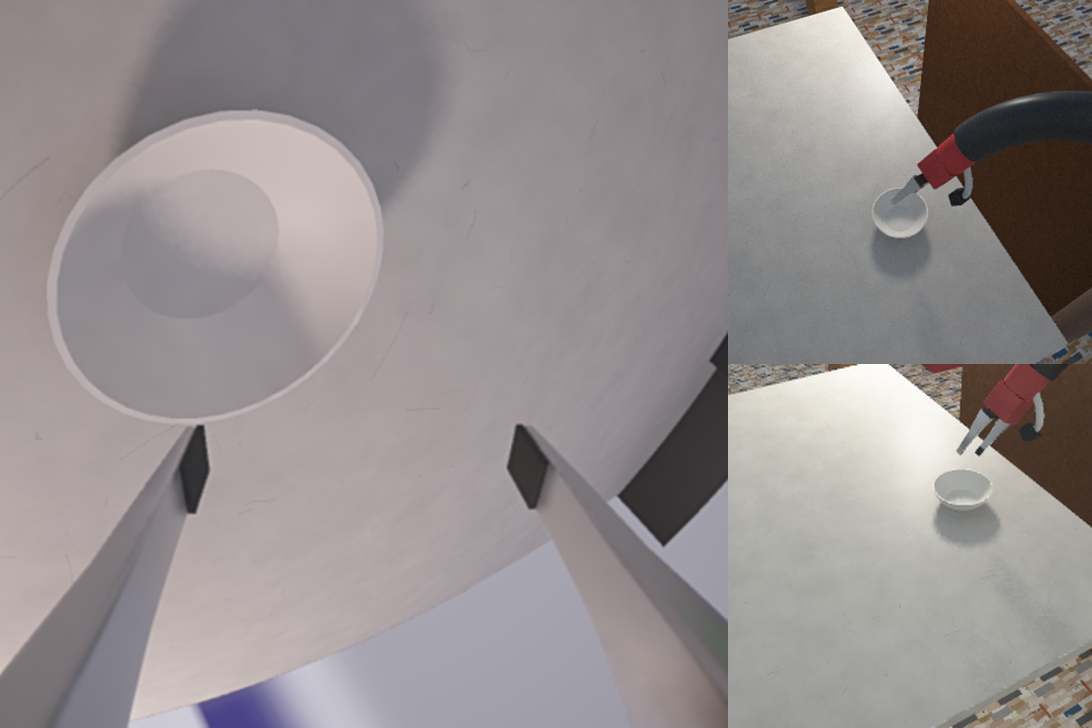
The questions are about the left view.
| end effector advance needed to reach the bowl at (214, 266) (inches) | 4 |
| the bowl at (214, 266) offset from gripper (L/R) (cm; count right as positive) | -5 |
